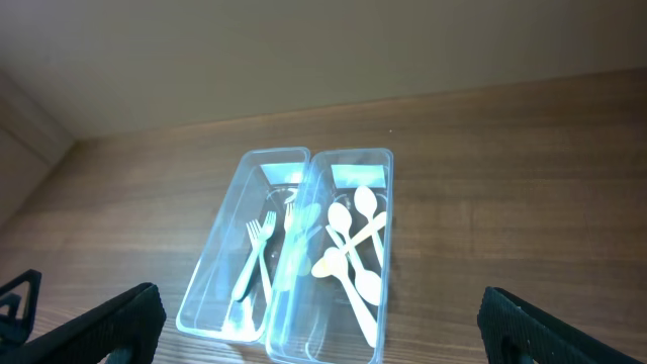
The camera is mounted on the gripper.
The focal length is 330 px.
Input: the 3d offset from hand to the container seen at (315, 335) in hand frame
Report lengths in cm. Spell it out.
Output: one centimetre to the left, thirty-two centimetres down, twenty-six centimetres forward
